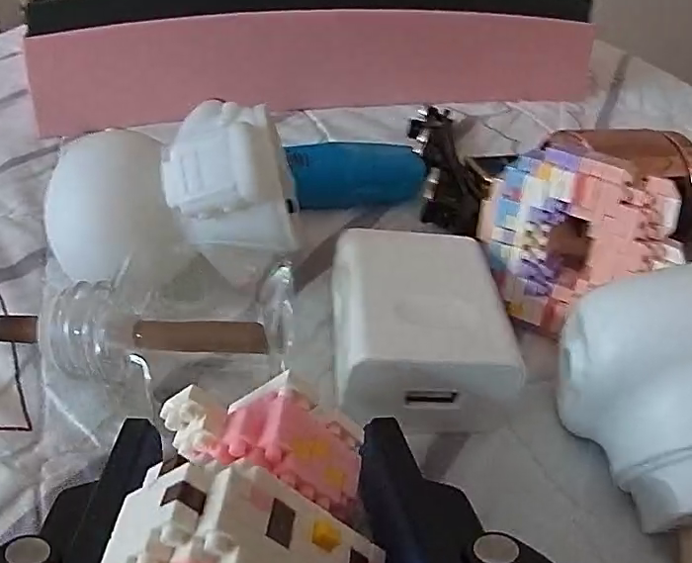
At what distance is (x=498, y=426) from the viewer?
0.443ft

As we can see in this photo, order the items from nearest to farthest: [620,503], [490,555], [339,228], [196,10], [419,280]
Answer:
1. [490,555]
2. [620,503]
3. [419,280]
4. [339,228]
5. [196,10]

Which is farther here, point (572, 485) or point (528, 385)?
point (528, 385)

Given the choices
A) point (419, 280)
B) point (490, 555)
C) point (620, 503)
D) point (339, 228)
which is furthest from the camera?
point (339, 228)

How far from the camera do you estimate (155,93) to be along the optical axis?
239mm

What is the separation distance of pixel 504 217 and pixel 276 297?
0.210 feet

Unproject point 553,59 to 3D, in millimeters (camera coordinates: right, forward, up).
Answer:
(112, 294, 115)

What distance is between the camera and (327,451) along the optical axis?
97 millimetres

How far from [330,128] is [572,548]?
19.2 cm

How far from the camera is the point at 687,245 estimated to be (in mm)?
182

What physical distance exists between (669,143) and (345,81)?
0.145 meters

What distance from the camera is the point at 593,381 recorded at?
0.116 m

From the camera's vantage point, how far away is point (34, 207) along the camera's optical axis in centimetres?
18.6

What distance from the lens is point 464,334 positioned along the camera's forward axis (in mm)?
132

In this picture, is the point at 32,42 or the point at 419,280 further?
the point at 32,42

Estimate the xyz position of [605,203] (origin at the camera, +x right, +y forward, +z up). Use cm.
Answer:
(6.6, 14.3, 1.9)

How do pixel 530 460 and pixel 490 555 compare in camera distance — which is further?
pixel 530 460

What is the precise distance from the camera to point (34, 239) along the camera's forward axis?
0.172 m

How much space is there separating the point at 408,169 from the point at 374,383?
0.326 feet

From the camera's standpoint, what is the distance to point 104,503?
81 mm

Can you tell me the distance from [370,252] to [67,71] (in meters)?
0.157

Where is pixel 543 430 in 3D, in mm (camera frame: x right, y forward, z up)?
(47, 135, -34)

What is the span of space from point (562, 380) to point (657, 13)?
6.855ft
